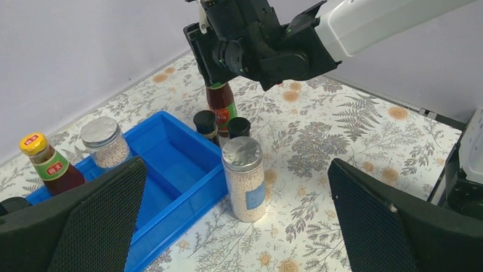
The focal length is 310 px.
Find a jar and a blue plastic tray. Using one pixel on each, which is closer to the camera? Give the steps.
Jar: pixel (242, 153), depth: about 43.9 cm
Blue plastic tray: pixel (169, 191), depth: about 55.9 cm
Compare the depths: 43.9 < 55.9
Answer: jar
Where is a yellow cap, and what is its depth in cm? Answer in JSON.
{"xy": [32, 145], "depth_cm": 41.4}
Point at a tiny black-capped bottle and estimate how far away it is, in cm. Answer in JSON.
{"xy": [205, 116], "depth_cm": 56.4}
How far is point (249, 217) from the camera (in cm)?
51.2
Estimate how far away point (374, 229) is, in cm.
10.0
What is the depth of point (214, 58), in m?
0.46
